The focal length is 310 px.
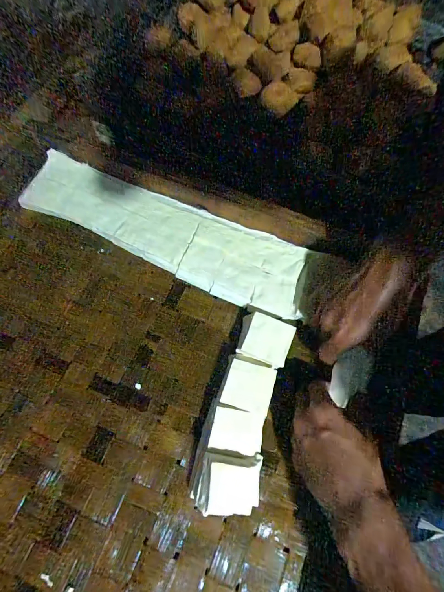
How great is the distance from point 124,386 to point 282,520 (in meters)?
0.23

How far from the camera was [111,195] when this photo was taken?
467 millimetres

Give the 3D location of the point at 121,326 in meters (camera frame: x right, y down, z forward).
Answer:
(-0.131, 0.040, 0.407)

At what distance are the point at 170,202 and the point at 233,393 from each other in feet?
0.94

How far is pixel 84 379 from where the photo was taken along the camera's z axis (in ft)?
1.25

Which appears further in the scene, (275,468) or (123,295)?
(123,295)

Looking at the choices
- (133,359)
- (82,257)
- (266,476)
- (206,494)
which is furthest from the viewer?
(82,257)

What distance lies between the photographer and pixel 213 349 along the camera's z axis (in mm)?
397

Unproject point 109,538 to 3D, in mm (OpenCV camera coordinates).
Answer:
(-118, 255, 328)

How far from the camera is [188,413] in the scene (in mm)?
370

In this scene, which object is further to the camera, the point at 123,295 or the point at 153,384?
the point at 123,295

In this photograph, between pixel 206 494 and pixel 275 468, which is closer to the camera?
pixel 206 494

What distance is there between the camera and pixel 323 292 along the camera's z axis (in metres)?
0.38

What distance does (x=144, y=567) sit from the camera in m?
0.32

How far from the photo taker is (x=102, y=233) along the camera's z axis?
44.2 cm

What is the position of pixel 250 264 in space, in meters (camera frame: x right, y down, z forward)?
(0.039, -0.043, 0.425)

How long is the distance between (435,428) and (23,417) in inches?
17.64

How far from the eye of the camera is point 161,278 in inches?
17.04

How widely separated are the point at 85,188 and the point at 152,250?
0.16 m

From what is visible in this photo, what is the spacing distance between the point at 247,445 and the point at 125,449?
5.55 inches

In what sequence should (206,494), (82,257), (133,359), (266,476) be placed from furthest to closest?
(82,257) > (133,359) > (266,476) > (206,494)

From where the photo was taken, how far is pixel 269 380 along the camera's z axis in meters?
0.35

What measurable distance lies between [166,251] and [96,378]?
0.605ft
